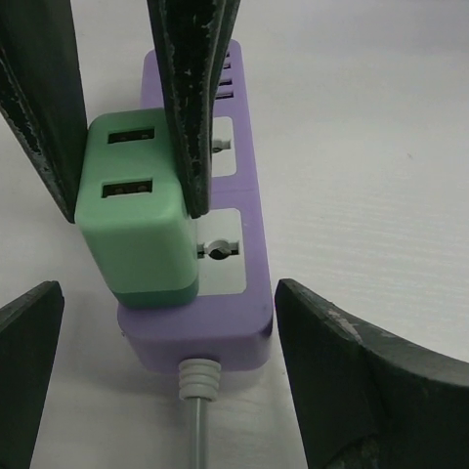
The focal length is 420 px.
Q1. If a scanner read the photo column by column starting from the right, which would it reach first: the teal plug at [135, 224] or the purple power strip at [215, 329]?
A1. The purple power strip.

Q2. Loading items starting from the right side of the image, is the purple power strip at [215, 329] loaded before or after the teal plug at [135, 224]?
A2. Before.

